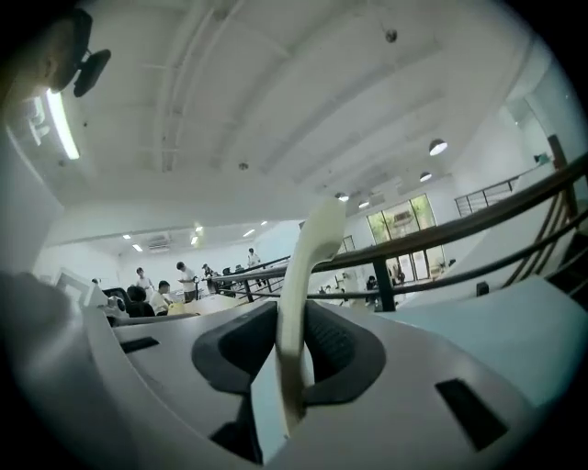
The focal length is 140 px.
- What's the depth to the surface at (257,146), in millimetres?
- The camera is 3055 millimetres from the surface at (257,146).
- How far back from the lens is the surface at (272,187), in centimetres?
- That's 439.2 centimetres.
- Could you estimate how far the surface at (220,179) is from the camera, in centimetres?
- I'd say 326.2 centimetres.
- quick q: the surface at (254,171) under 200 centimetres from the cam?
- nope
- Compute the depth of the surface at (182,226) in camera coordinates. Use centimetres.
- The depth is 257.8 centimetres.
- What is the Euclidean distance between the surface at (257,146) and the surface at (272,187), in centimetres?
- 150.4 centimetres or so.
